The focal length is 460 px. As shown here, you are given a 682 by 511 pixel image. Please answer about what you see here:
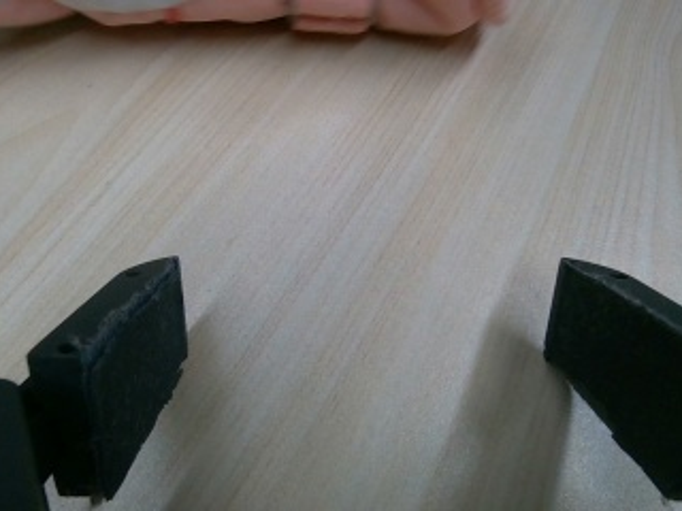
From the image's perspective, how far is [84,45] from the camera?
147mm

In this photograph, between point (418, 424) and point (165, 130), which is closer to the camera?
point (418, 424)

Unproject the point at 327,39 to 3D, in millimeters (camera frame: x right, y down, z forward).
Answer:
(-5, -72, 153)

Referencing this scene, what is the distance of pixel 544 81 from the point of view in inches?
5.77

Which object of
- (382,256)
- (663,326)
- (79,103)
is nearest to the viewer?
(663,326)

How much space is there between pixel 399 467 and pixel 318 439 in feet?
0.056

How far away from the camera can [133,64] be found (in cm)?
14.4

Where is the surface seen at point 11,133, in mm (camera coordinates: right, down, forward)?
(-95, -35, 129)

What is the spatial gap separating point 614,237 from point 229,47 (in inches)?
5.02

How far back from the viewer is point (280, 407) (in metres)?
0.097

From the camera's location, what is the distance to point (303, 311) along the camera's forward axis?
108 millimetres

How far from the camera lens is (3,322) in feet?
0.339

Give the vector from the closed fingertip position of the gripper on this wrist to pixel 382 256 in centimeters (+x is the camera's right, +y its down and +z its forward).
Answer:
(0.4, -0.7, 0.1)

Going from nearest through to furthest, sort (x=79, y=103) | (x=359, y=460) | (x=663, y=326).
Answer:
1. (x=663, y=326)
2. (x=359, y=460)
3. (x=79, y=103)

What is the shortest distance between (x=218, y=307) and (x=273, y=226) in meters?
0.025

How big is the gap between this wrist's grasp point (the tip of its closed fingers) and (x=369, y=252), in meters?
0.009

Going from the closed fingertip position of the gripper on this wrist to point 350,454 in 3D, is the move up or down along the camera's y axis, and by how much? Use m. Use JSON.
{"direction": "down", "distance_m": 0.033}

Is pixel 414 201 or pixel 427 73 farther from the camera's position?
pixel 427 73

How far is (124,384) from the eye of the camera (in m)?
0.064

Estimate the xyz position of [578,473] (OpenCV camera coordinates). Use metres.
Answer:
(0.048, 0.044, 0.094)

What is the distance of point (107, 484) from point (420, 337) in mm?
68

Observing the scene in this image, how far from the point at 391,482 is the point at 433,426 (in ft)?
0.047

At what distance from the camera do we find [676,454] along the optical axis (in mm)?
63

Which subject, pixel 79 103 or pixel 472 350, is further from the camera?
pixel 79 103

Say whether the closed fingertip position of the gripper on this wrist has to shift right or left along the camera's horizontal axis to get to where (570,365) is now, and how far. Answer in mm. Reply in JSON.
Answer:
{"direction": "right", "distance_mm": 36}

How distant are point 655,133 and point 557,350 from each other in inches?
3.24

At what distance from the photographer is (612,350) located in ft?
0.241
